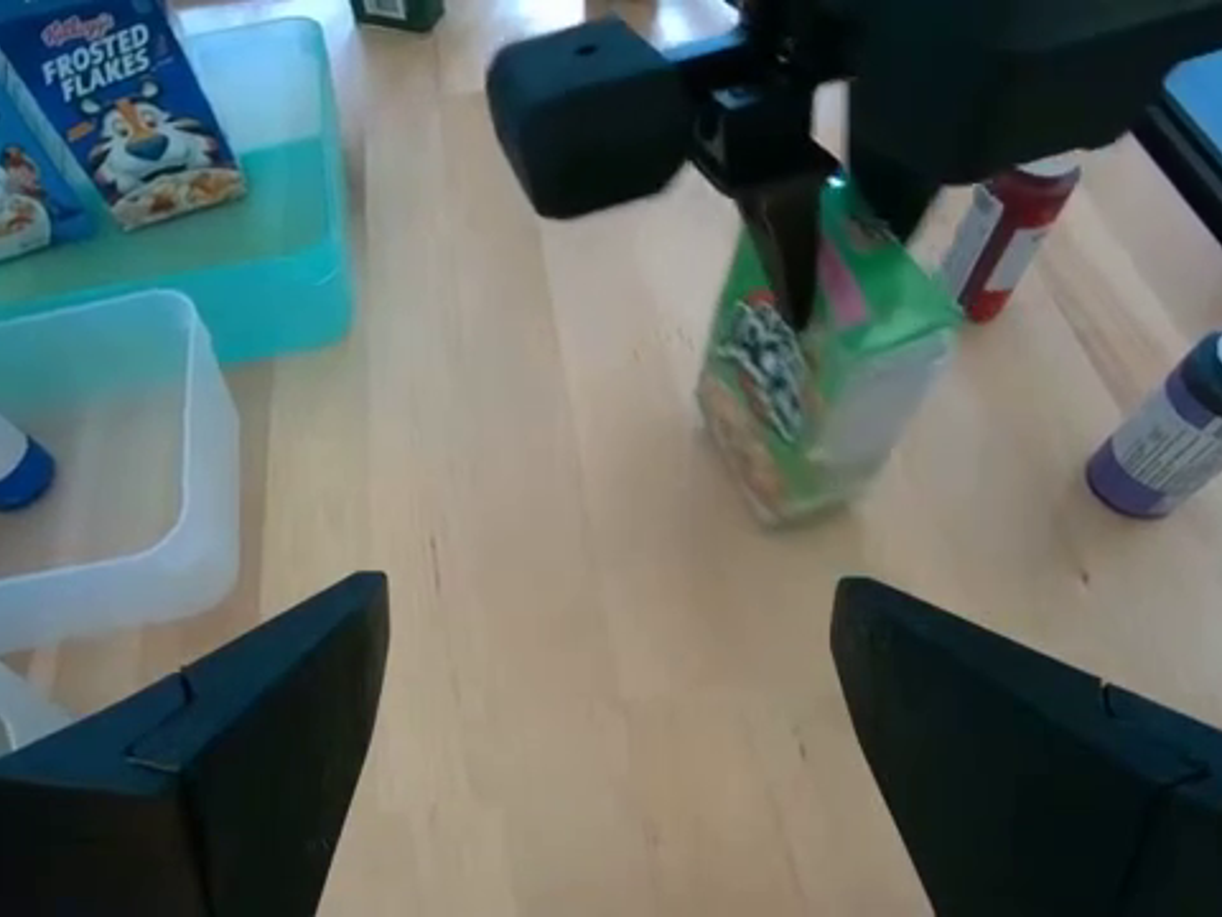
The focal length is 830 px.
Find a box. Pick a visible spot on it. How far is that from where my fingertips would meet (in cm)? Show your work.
Where the fingertips would meet: pixel (608, 610), depth ≈ 11.0 cm
Box: pixel (92, 49), depth ≈ 37.5 cm
Ahead = object depth − fingertip depth = 37.5 − 11.0 = 26.5 cm
Right of the fingertips ≈ -21.2 cm
Down from the fingertips ≈ -21.1 cm
Total distance = √(ahead² + right² + down²) = √(26.5² + (-21.2)² + (-21.1)²) = 40.0 cm
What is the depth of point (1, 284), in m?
0.448
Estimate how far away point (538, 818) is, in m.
0.286
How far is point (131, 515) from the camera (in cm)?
36.3
